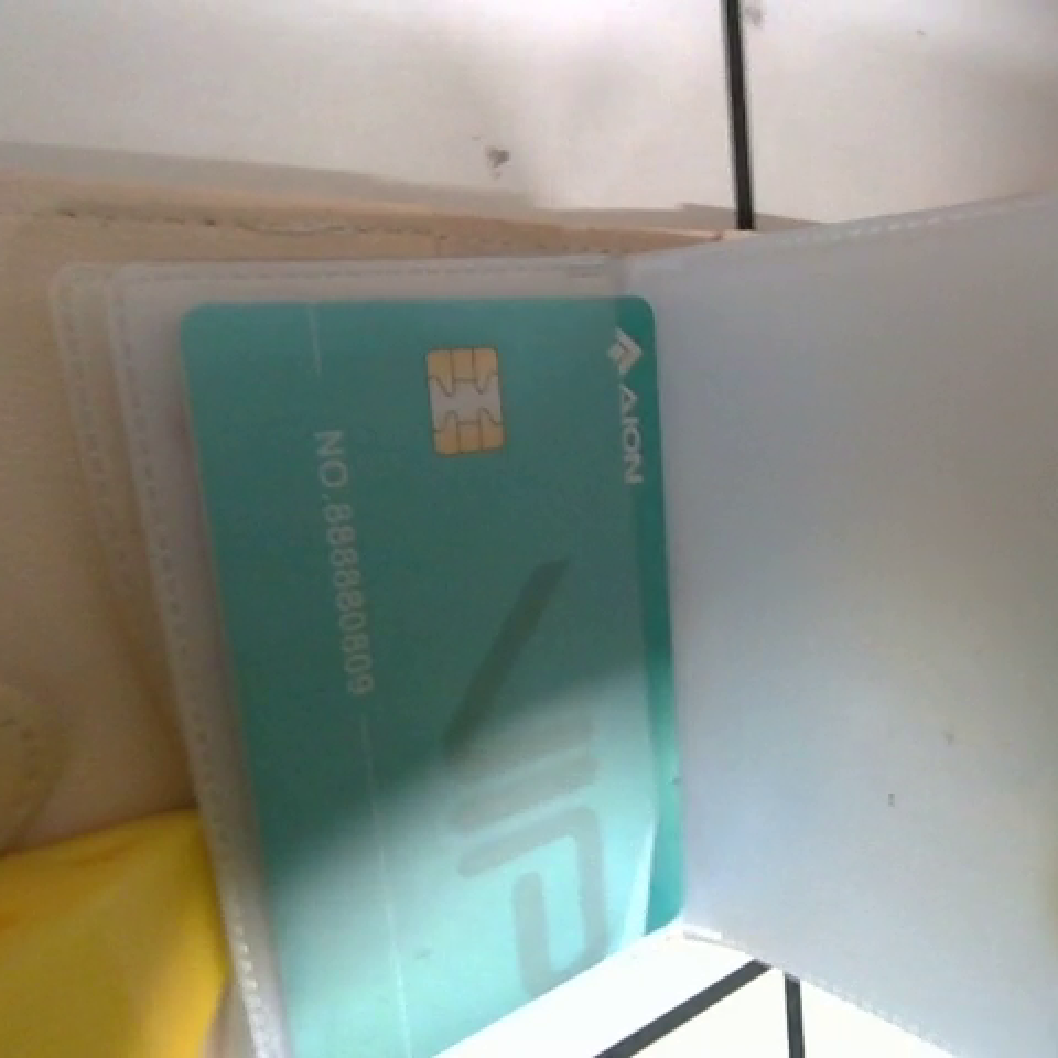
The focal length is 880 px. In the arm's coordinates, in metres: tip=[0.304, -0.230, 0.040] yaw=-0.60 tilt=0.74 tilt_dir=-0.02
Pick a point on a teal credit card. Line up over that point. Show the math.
Teal credit card: pixel (430, 662)
Spot straight below the gripper: (553, 796)
Gap right in the image ~ -0.017 m
Gap up in the image ~ 0.020 m
Image right, in the arm's axes = (cos(yaw), sin(yaw)) = (cos(-0.60), sin(-0.60)) = (0.825, -0.565)
Image up, in the arm's axes = (-sin(yaw), cos(yaw)) = (0.565, 0.825)
Move = gap right * image right + gap up * image up = -0.017 * (0.825, -0.565) + 0.020 * (0.565, 0.825) = (-0.003, 0.026) m
Target = tip + move = (0.304, -0.230) + (-0.003, 0.026) = (0.301, -0.204) m
Distance to move = sqrt((-0.003)**2 + 0.026**2) = 0.026 m
Lined up before moving (within 0.02 m)? 0.026 >= 0.02, so no
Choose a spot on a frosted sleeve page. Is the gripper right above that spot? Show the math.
Frosted sleeve page: pixel (882, 596)
Spot straight below the gripper: (553, 796)
Gap right in the image ~ 0.022 m
Gap up in the image ~ 0.027 m
Image right, in the arm's axes = (cos(yaw), sin(yaw)) = (cos(-0.60), sin(-0.60)) = (0.825, -0.565)
Image up, in the arm's axes = (-sin(yaw), cos(yaw)) = (0.565, 0.825)
Move = gap right * image right + gap up * image up = 0.022 * (0.825, -0.565) + 0.027 * (0.565, 0.825) = (0.033, 0.010) m
Target = tip + move = (0.304, -0.230) + (0.033, 0.010) = (0.337, -0.220) m
Distance to move = sqrt(0.033**2 + 0.010**2) = 0.034 m
Lined up (within 0.02 m)? 0.034 >= 0.02, so no
